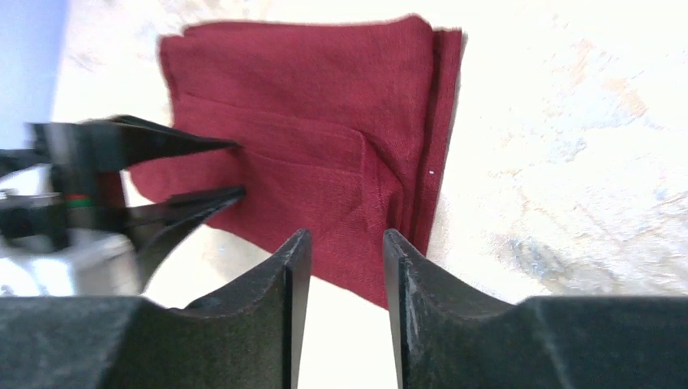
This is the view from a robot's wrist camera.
### Pixel 614,27 and pixel 395,158: distance? Give it in centimeters. Number only.
11.6

### Estimate the true distance between pixel 313,134 and pixel 228,124. Give it in centimeters. Number only.
8.9

### For this image, is pixel 228,124 less than 50 centimetres away from the camera?
yes

